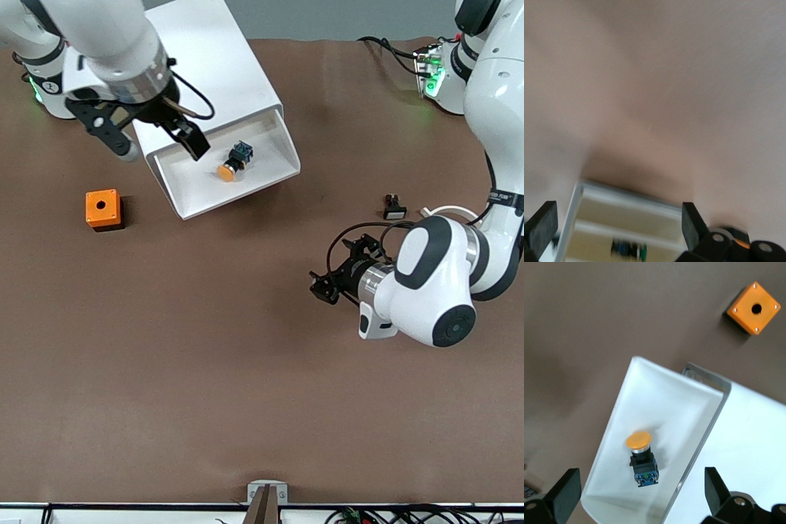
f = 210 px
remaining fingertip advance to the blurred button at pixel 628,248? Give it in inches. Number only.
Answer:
11.2
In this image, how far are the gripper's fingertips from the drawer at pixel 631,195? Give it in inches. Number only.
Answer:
12.6
